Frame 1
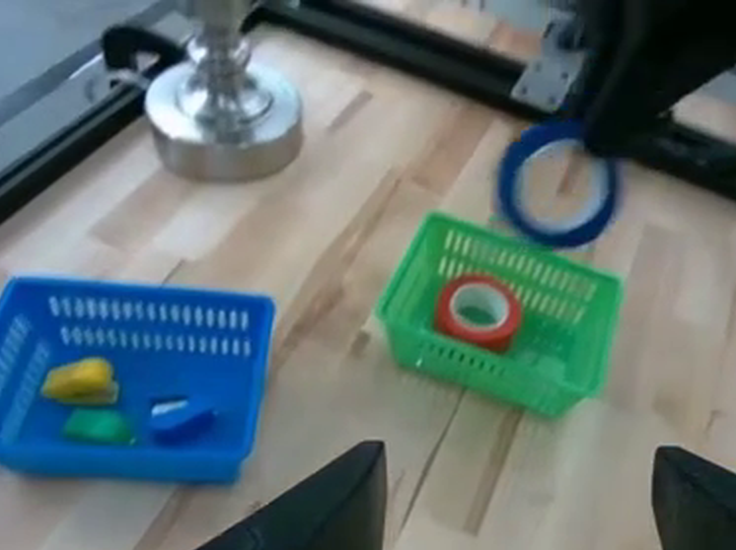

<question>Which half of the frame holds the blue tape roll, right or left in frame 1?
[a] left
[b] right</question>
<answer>b</answer>
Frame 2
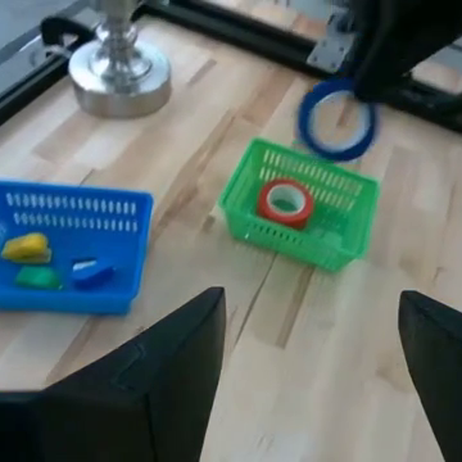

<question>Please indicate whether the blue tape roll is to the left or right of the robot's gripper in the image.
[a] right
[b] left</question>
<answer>a</answer>
